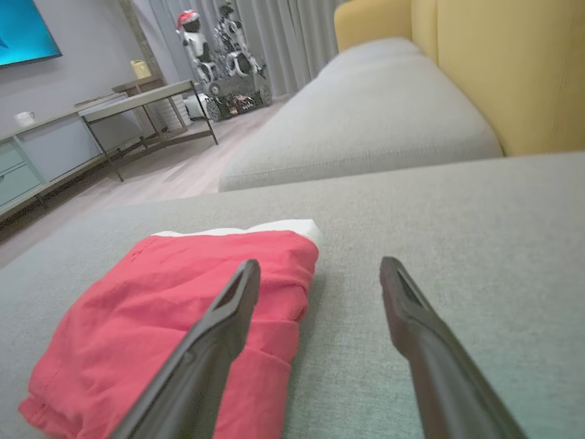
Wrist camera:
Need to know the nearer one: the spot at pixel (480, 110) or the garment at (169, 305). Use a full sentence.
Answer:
Of the spot at pixel (480, 110) and the garment at (169, 305), the one in front from the camera's view is the garment at (169, 305).
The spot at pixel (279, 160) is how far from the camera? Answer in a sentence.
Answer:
The distance between the camera and the spot at pixel (279, 160) comes out to 0.60 meters.
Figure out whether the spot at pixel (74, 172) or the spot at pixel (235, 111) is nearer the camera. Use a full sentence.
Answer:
In the depth comparison of the spot at pixel (235, 111) and the spot at pixel (74, 172), the closer one is the spot at pixel (74, 172).
